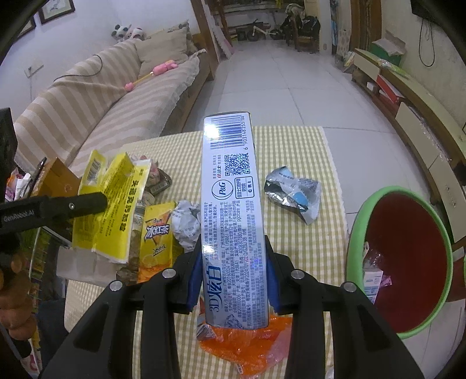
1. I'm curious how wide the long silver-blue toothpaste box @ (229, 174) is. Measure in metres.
about 0.037 m
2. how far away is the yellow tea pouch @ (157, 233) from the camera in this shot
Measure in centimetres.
about 23.2 cm
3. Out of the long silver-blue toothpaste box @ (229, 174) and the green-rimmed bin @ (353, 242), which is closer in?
the long silver-blue toothpaste box
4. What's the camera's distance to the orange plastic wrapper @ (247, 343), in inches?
about 5.5 in
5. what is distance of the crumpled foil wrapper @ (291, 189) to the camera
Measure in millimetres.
about 230 mm
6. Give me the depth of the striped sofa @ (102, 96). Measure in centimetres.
about 81.5 cm
